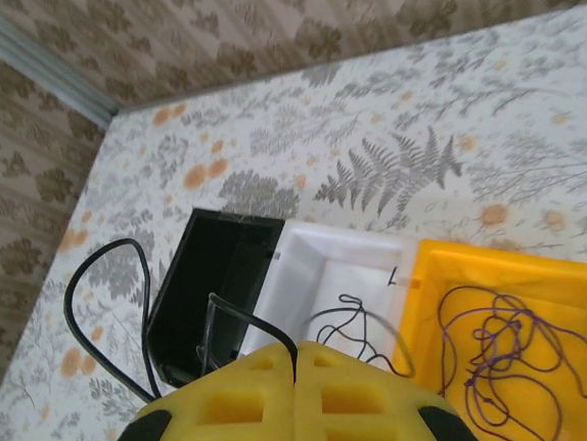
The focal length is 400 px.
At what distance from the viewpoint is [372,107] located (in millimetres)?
467

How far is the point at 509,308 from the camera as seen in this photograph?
0.312 metres

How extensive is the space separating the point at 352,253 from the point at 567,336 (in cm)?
17.0

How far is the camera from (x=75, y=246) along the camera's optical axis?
0.650 meters

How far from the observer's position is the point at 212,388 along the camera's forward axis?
0.071 meters

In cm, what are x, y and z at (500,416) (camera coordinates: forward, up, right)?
(29.2, -14.2, 15.0)

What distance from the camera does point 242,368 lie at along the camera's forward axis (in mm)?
78

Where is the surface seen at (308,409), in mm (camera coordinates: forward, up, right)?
(64, -30, 2)

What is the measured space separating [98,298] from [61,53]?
0.440 metres

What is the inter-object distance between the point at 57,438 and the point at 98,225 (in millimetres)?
301

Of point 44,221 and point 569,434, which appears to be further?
point 44,221

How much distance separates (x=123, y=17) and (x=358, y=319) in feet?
1.757

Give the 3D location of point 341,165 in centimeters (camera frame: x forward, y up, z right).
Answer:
(45.4, 6.3, 5.4)

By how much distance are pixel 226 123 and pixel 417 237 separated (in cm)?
34.0

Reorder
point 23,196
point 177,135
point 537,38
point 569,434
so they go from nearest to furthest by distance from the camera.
point 569,434
point 537,38
point 177,135
point 23,196

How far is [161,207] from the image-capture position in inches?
22.86

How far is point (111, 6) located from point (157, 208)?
29.5 cm

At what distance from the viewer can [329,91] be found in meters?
0.510

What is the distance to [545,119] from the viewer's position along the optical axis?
364mm

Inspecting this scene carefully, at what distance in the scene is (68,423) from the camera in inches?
19.70

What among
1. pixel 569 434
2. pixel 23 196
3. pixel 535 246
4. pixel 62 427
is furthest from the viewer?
pixel 23 196

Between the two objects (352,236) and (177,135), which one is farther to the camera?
(177,135)

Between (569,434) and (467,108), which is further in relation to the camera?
(467,108)
